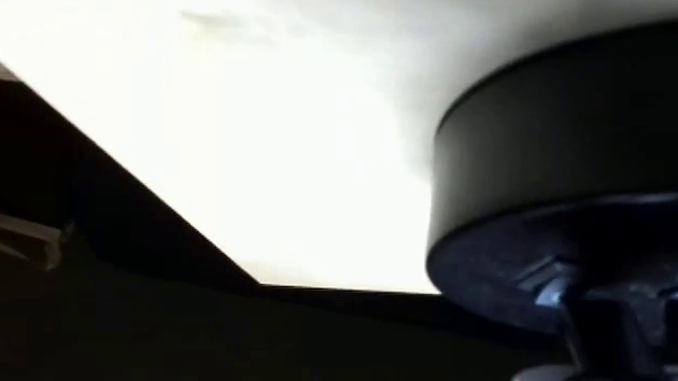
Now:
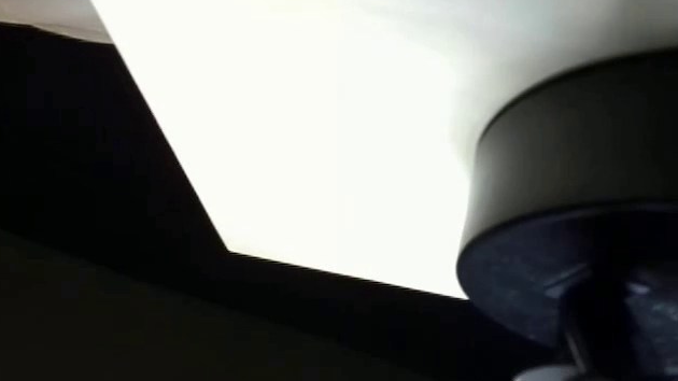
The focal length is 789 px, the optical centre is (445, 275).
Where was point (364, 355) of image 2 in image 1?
[465, 338]
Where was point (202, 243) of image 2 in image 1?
hidden
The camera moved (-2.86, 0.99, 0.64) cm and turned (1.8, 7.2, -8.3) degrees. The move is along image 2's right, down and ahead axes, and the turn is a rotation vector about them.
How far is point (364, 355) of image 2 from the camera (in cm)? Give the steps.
Match in image 1: (465, 338)
Lens distortion: small
Without the rotation = (465, 338) rotated by (-1.8, -7.2, 8.3) degrees = (355, 358)
Parallax in x = 355 - 364 = -9 px, too small to triangulate
Depth: about 241.5 cm
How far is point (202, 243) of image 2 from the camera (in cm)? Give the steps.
Match in image 1: hidden, so can't triangulate
Depth: about 197.2 cm
